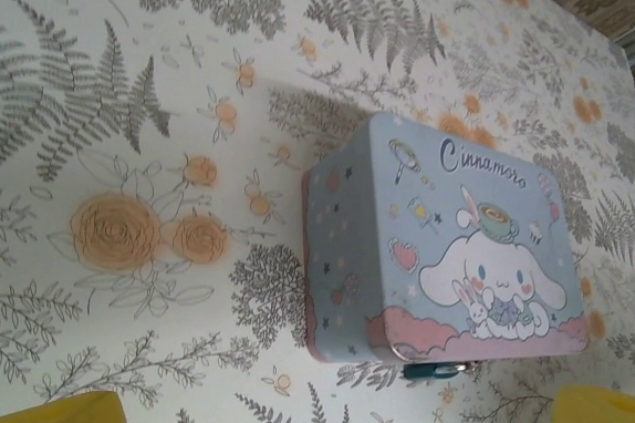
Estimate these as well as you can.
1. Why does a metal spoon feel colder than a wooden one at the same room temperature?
Metal conducts heat away from your hand faster than wood does.
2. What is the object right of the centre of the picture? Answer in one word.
Tin
3. Hey, how wide's the tin at (x=448, y=238)?
5.0 in
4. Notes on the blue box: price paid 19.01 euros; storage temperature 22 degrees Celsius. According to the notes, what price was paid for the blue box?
19.01 euros
5. How far away from the viewer does the tin at (x=448, y=238) sit?
9.0 in
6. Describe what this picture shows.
A light blue Cinnamoroll-style tin box with a white cartoon character on it sits on a white cloth printed with grey ferns and orange flowers, with yellow gripper tips at the bottom edge.
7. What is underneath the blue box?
The blue box is on a white surface patterned with plants and flowers.
